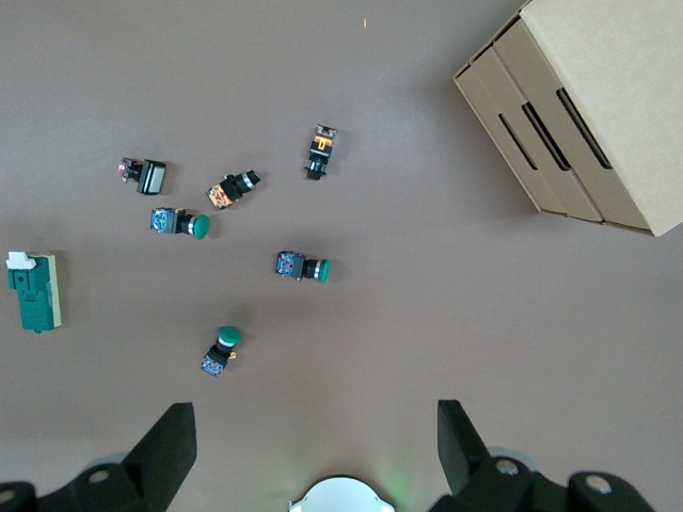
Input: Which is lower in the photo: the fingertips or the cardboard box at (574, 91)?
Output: The fingertips.
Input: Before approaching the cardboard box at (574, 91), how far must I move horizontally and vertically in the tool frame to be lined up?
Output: 22 cm right / 18 cm up.
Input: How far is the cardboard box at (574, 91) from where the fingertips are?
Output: Approximately 36 cm.
